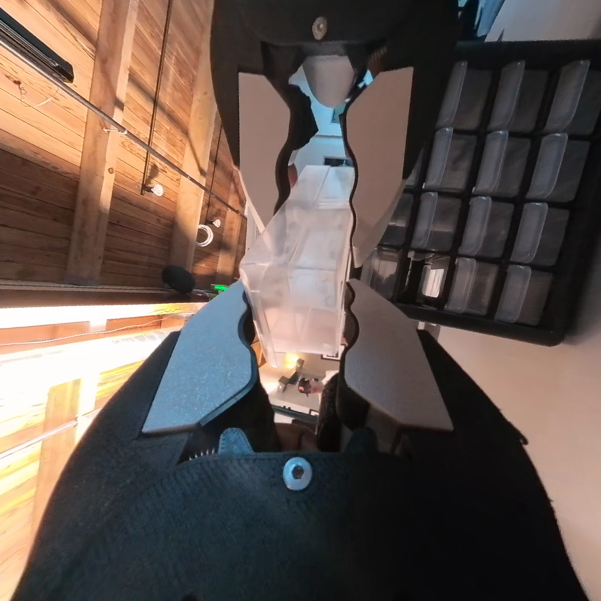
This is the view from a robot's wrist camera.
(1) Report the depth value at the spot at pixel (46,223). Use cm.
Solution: 208.2 cm.
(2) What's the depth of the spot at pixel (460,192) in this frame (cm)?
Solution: 25.8 cm.
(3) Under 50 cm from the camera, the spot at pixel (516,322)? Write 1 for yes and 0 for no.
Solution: 1
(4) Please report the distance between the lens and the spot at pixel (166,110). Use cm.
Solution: 301.3 cm.
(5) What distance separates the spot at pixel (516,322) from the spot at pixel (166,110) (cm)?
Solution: 401.6 cm.
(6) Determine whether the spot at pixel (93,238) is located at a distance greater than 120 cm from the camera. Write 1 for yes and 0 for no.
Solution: 1
